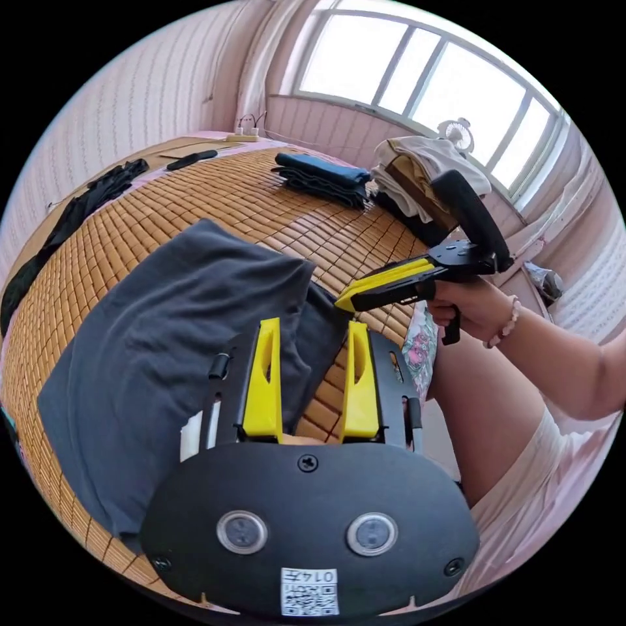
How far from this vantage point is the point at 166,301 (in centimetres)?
19.2

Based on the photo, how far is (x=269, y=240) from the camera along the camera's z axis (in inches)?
11.45

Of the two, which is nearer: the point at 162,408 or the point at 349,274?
the point at 162,408

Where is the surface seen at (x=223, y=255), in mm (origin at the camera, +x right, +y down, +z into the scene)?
(-133, -92, 235)

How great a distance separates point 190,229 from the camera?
23.4 centimetres

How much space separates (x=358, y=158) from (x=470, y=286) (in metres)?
1.446

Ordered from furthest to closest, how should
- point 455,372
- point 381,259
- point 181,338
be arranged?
1. point 381,259
2. point 455,372
3. point 181,338

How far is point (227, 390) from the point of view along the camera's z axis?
0.235 feet

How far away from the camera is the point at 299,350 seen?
0.207 meters

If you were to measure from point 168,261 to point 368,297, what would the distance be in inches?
11.06

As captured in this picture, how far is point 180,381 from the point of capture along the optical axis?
6.10 inches

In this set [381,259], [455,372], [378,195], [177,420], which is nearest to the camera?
[177,420]

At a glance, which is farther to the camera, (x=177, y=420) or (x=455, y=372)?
(x=455, y=372)

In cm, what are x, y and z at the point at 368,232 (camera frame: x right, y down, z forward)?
(12.0, -19.9, 38.6)

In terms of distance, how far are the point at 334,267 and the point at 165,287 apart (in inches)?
10.16

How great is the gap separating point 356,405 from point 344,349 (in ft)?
0.513

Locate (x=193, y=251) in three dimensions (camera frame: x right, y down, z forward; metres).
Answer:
(-0.180, -0.100, 0.224)

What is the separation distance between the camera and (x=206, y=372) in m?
0.168

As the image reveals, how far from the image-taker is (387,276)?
0.595 feet

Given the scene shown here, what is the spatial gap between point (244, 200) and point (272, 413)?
1.455ft

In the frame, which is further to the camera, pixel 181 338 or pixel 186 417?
pixel 181 338

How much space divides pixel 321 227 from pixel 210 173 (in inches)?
16.93

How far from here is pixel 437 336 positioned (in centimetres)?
29.6
